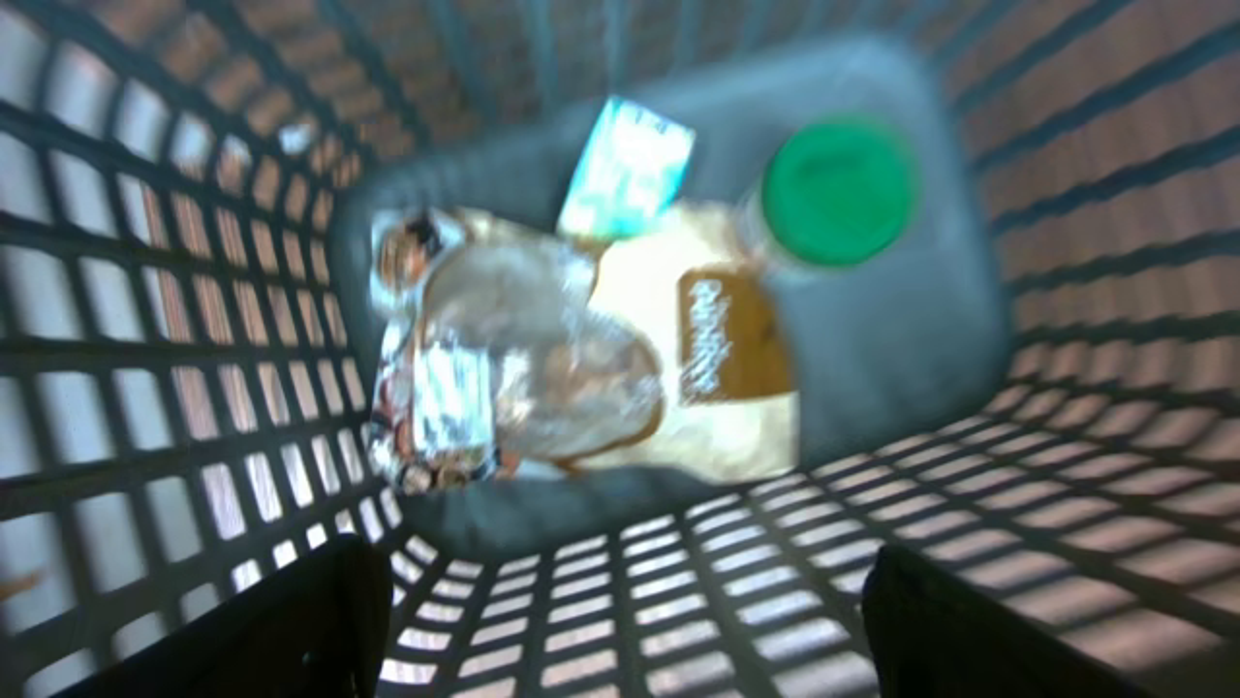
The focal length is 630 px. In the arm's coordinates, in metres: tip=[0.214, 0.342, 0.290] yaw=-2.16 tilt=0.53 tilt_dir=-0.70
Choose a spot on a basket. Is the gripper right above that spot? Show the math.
Basket: pixel (221, 125)
Going straight down, the gripper lands at: (592, 446)
Gap right in the picture: about -0.150 m
Gap up in the picture: about 0.132 m
Picture right, in the arm's axes = (cos(yaw), sin(yaw)) = (cos(-2.16), sin(-2.16)) = (-0.556, -0.831)
Picture up, in the arm's axes = (-sin(yaw), cos(yaw)) = (0.831, -0.556)
Move = gap right * picture right + gap up * picture up = -0.150 * (-0.556, -0.831) + 0.132 * (0.831, -0.556) = (0.193, 0.051) m
Goal = tip + move = (0.214, 0.342) + (0.193, 0.051) = (0.407, 0.393) m
Distance to move = sqrt(0.193^2 + 0.051^2) = 0.200 m
Lined up (within 0.02 m)? 0.200 >= 0.02, so no
